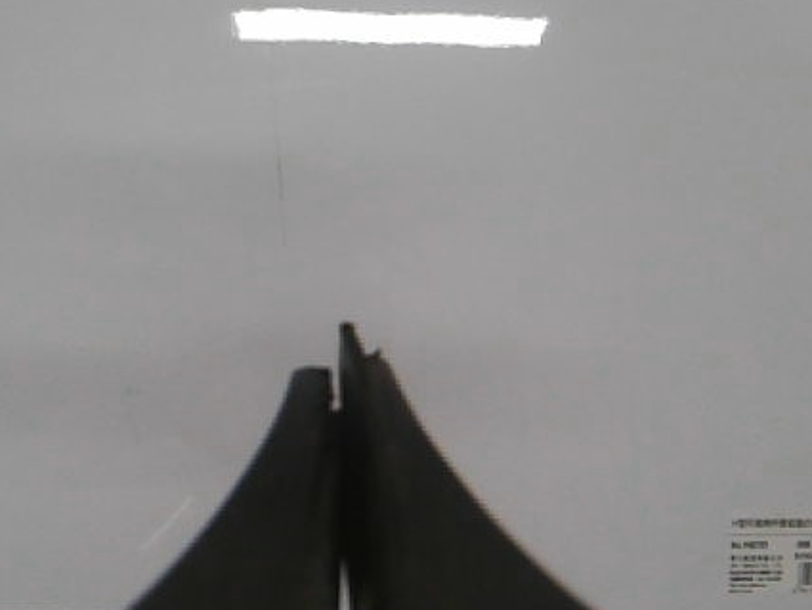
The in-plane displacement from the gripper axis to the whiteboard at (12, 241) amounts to 109 mm to the left and 58 mm down.
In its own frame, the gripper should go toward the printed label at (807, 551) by 162 mm to the right and 165 mm down.
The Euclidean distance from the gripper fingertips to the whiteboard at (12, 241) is 224 mm.
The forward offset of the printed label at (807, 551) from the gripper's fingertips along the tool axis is 166 mm.
